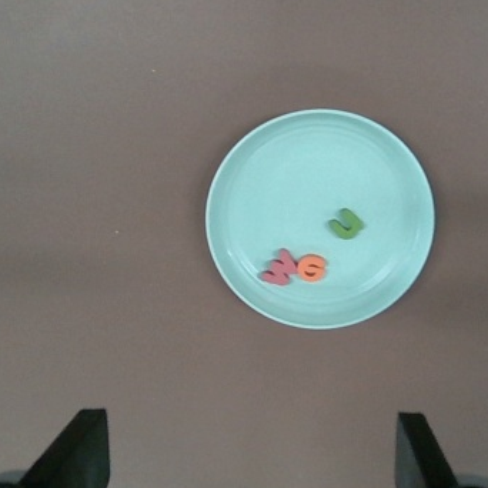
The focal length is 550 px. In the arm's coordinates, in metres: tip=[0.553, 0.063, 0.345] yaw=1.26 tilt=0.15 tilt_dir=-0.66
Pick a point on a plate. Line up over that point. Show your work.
Plate: pixel (307, 166)
Where the gripper would land: (296, 199)
Offset right in the picture: about 0.010 m
Offset up in the picture: about 0.030 m
Picture right, in the arm's axes = (cos(yaw), sin(yaw)) = (cos(1.26), sin(1.26)) = (0.306, 0.952)
Picture up, in the arm's axes = (-sin(yaw), cos(yaw)) = (-0.952, 0.306)
Move = offset right * picture right + offset up * picture up = 0.010 * (0.306, 0.952) + 0.030 * (-0.952, 0.306) = (-0.025, 0.019) m
New position = tip + move = (0.553, 0.063) + (-0.025, 0.019) = (0.528, 0.082) m
Length of the move = sqrt((-0.025)^2 + 0.019^2) = 0.031 m
Lined up before the move (within 0.02 m)? 0.031 >= 0.02, so no
